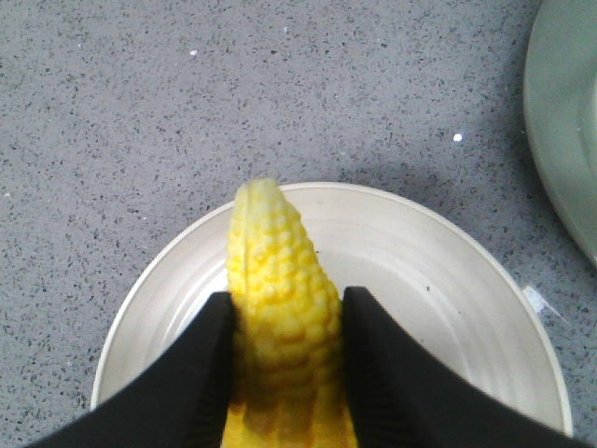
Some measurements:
[INFO] the surface at (346, 100) distance from lens (cm): 26
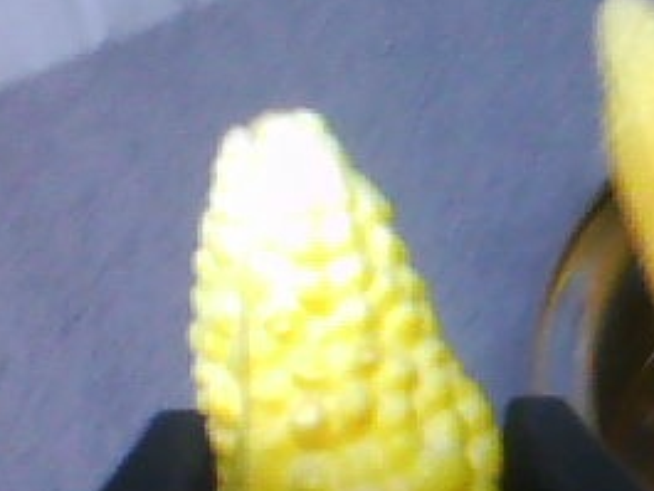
[INFO] the surface at (294, 11) distance from lens (cm): 62
